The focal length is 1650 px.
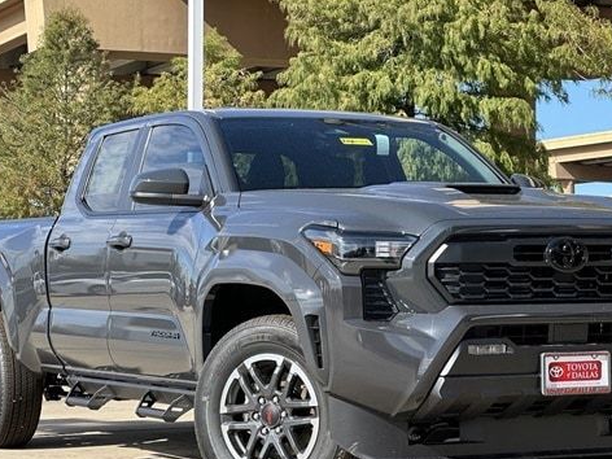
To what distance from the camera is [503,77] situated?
3002cm

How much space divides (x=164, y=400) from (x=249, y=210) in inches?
55.1

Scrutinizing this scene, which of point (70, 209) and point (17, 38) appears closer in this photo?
point (70, 209)

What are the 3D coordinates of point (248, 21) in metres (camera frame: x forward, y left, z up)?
(49.26, 1.72, 6.21)

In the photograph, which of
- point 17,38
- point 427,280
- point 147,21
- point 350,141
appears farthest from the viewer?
point 17,38

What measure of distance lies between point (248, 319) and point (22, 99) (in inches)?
1415

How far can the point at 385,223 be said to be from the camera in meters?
7.47

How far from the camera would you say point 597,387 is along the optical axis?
7.52m

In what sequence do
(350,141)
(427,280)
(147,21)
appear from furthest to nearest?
(147,21), (350,141), (427,280)

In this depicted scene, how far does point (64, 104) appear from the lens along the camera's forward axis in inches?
1669

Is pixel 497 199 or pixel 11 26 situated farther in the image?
pixel 11 26

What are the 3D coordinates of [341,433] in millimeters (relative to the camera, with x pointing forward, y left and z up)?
(7372, -160, -915)

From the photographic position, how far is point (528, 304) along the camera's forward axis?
746cm

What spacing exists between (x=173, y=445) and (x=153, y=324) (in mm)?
2280

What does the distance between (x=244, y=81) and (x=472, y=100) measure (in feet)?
36.8

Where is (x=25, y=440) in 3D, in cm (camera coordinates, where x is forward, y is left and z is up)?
(1082, 184, -138)

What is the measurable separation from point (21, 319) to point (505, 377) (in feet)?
13.3

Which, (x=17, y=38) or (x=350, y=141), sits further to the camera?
(x=17, y=38)

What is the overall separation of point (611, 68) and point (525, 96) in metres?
5.99

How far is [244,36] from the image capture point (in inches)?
1923

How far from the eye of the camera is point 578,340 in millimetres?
7541

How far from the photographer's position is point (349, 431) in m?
7.35

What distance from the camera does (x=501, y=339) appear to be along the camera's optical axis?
7337mm
